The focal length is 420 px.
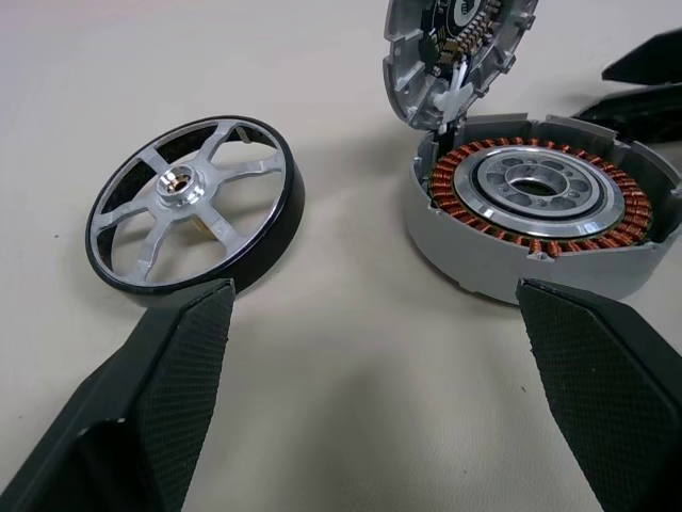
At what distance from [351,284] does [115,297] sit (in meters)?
0.090

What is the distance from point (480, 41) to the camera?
16.7 cm

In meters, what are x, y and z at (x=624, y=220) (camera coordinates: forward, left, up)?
(0.142, -0.098, 0.013)

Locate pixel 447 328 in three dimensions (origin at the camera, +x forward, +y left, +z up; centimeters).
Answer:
(13.9, -3.6, -2.3)

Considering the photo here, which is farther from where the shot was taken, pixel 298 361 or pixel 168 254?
pixel 168 254

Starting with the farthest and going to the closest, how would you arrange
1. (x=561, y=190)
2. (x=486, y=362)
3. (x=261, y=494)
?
(x=561, y=190) → (x=486, y=362) → (x=261, y=494)

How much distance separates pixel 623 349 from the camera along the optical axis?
2.59 inches

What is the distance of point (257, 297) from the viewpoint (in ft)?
0.505

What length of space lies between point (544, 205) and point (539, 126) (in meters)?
0.053

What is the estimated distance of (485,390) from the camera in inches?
4.80

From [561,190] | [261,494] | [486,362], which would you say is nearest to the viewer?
[261,494]

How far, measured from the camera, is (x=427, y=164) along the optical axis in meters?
0.174

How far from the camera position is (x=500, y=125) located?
0.182 m

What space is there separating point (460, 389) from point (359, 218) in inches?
3.37

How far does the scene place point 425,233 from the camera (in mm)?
151

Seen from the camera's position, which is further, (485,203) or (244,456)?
(485,203)

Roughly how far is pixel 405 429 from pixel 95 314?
117 millimetres

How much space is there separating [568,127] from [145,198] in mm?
175

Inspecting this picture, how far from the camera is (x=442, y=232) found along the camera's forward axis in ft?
0.467

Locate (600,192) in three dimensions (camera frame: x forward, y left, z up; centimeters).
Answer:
(15.2, -9.5, 2.4)

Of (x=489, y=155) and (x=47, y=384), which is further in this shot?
(x=489, y=155)

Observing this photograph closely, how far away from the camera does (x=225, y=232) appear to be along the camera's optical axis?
0.143 meters

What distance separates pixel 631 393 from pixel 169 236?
0.169m
